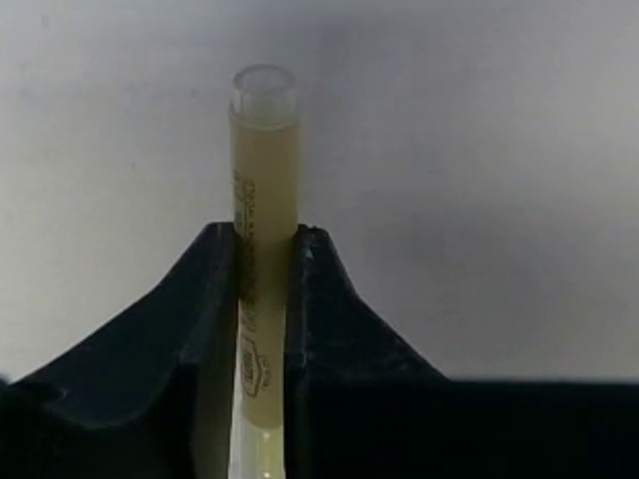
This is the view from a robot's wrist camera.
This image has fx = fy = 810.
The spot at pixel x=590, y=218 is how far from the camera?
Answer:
About 7.7in.
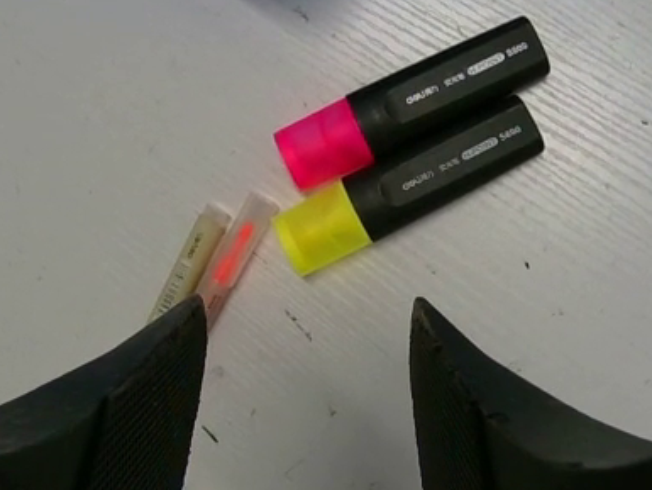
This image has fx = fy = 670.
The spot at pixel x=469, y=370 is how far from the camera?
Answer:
About 4.1in.
